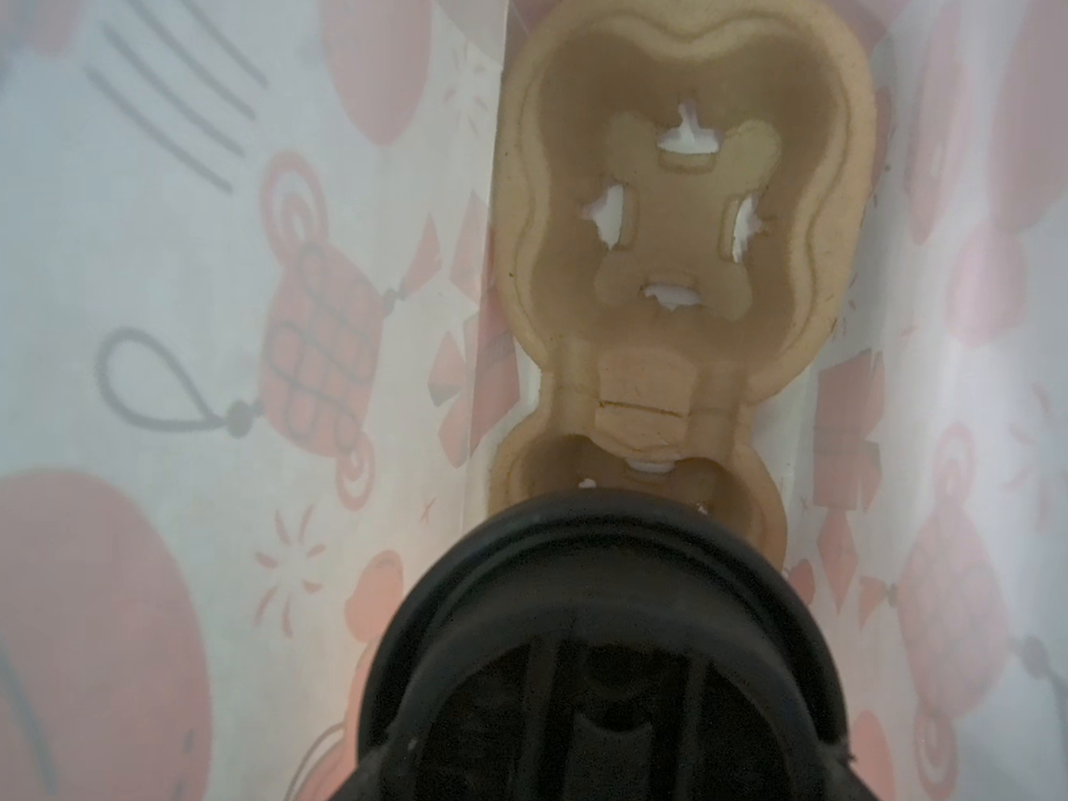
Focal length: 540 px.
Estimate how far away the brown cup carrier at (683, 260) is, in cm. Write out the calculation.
True size ≈ 10.8 cm
Edges: (495, 225), (843, 291)
Size in the image = √((843 − 495)² + (291 − 225)²) = 354 px
Depth = focal length × true size ÷ size in the image = 540 × 10.8 ÷ 354 = 16.5 cm
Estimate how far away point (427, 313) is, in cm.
13.8
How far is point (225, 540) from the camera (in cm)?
8.3
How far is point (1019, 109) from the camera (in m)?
0.10
